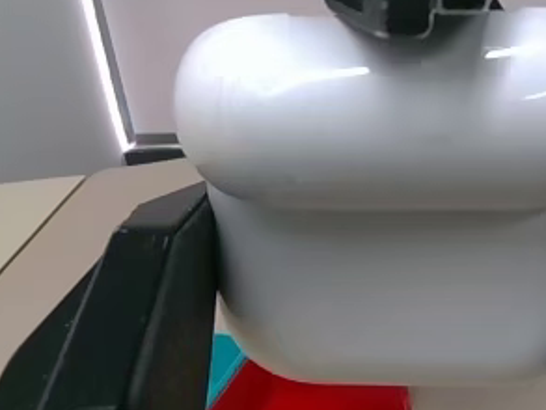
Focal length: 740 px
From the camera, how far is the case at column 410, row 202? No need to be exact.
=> 8 cm
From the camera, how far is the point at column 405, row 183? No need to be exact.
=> 7 cm
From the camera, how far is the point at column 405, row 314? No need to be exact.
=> 9 cm
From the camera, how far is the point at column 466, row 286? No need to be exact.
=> 9 cm
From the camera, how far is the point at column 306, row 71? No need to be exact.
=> 7 cm
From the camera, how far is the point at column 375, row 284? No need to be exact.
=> 9 cm
